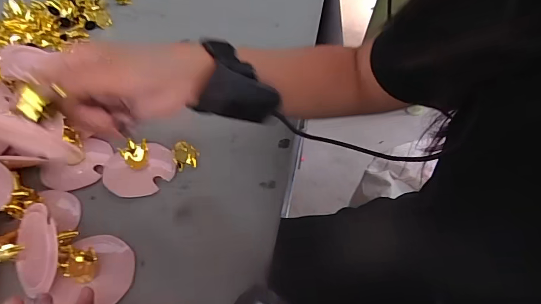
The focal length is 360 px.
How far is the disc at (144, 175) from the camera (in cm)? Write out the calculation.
Edges: (102, 170), (176, 170)
True span ≈ 8.1 cm
Apparent span = 176 − 102 = 74 px
Depth = focal length × true span / apparent span = 360 × 8.1 / 74 = 39.4 cm
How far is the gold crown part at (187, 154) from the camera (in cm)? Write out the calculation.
Edges: (180, 140), (180, 171)
True span ≈ 3.5 cm
Apparent span = 171 − 140 = 31 px
Depth = focal length × true span / apparent span = 360 × 3.5 / 31 = 40.6 cm
